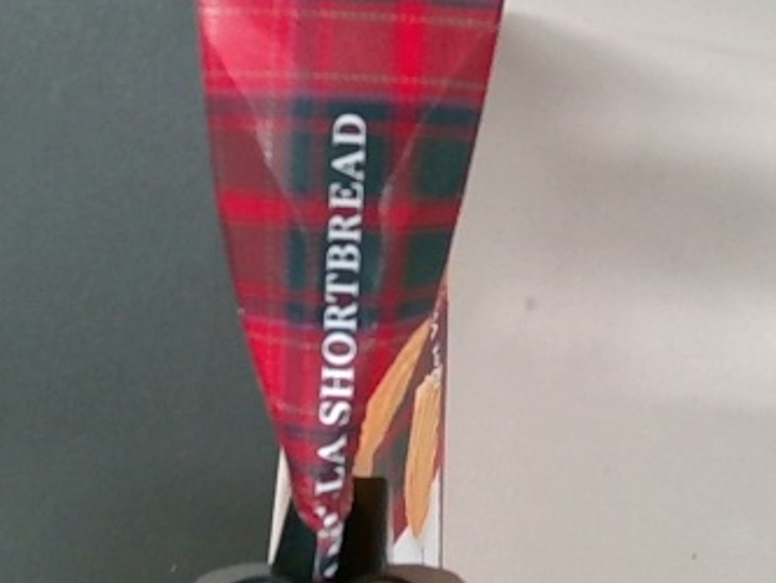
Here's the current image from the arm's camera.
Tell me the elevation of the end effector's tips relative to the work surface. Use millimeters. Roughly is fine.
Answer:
~114 mm
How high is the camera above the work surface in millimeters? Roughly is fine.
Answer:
~264 mm
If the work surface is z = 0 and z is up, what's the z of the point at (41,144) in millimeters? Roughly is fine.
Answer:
~0 mm
